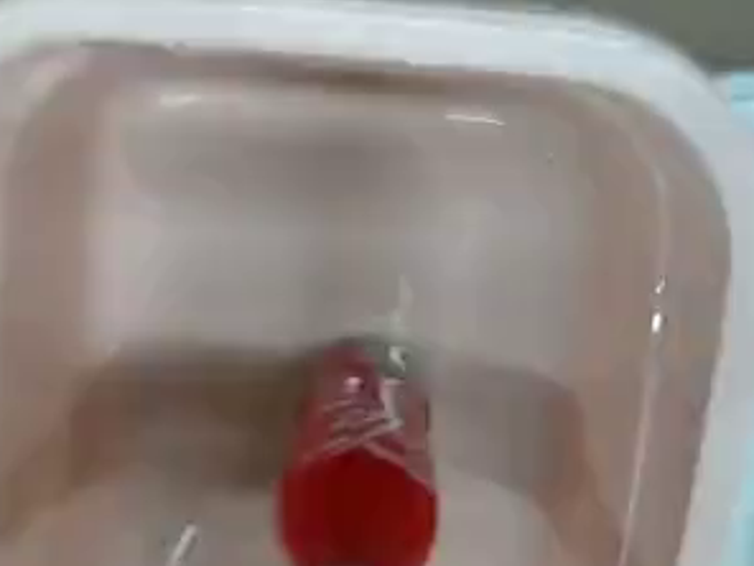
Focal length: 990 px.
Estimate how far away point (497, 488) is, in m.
0.410
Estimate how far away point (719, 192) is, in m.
0.240
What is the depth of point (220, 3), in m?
0.242
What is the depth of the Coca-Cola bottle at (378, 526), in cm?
29.7
